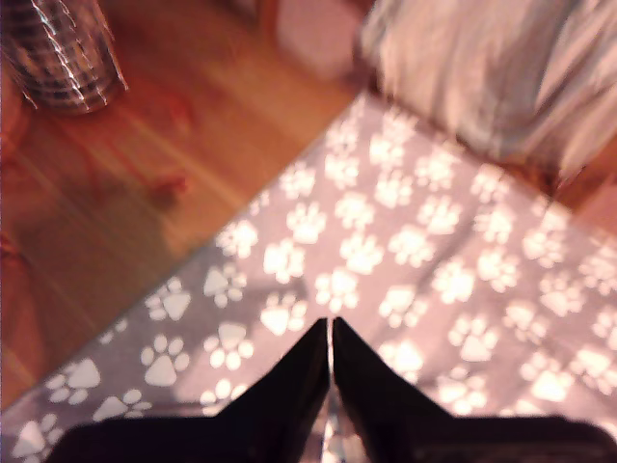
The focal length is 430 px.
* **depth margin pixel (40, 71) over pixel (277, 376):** 278 millimeters
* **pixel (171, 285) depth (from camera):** 322 millimeters
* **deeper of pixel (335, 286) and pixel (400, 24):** pixel (400, 24)
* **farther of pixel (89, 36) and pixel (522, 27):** pixel (522, 27)
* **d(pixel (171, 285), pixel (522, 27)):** 431 millimeters
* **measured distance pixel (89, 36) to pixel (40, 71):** 51 millimeters
